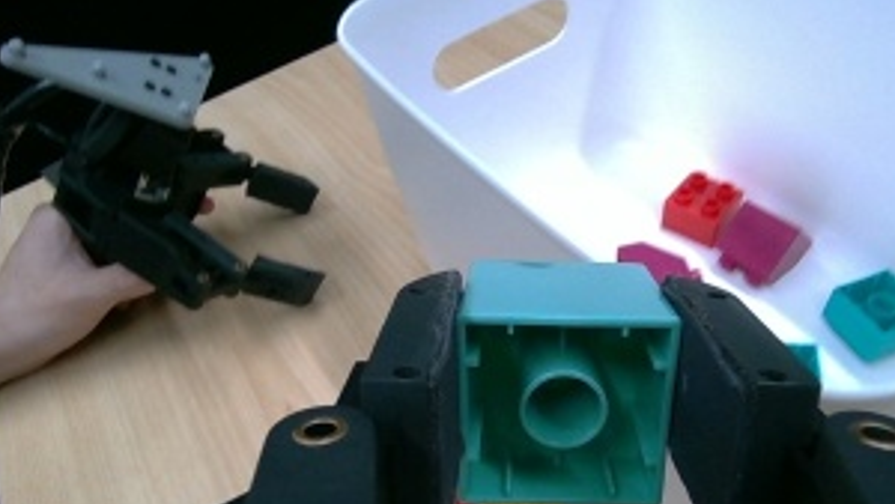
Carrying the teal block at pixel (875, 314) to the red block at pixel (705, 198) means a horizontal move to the left in the frame.
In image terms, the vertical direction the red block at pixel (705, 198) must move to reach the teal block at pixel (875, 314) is down.
